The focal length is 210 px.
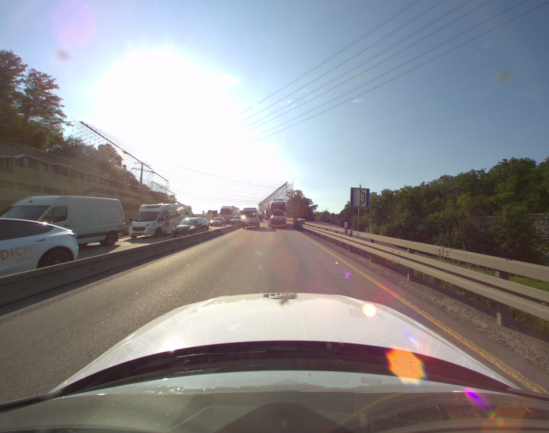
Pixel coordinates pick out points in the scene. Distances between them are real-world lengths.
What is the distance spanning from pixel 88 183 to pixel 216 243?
70.7m

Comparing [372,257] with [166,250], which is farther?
[166,250]

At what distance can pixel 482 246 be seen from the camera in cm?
4873

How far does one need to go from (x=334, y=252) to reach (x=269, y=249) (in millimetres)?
2969

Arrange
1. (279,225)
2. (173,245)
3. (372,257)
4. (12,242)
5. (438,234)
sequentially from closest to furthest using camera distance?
(12,242) → (372,257) → (173,245) → (279,225) → (438,234)

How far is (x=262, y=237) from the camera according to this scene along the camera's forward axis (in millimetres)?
15136

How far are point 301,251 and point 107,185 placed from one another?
3288 inches

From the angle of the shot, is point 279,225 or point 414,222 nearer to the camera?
point 279,225

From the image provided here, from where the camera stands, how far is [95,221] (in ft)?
35.7

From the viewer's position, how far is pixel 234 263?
6.86 m

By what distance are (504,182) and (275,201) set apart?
101469 millimetres

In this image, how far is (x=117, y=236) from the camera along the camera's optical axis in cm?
1245

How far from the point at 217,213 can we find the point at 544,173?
102 metres

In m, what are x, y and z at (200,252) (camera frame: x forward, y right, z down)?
(9.46, -3.32, 1.58)

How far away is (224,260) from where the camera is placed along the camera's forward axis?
7.43 metres

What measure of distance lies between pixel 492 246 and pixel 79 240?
6959 cm

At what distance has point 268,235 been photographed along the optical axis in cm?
1683

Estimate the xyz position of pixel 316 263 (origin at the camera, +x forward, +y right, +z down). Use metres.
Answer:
(6.70, 1.34, 1.49)

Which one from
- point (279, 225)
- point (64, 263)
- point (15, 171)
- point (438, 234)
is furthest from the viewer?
point (438, 234)

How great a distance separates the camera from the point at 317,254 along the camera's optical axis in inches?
327

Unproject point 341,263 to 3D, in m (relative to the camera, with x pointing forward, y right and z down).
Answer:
(6.66, 2.12, 1.48)

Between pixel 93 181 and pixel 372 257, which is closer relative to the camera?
pixel 372 257

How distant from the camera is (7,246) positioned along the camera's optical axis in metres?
4.74
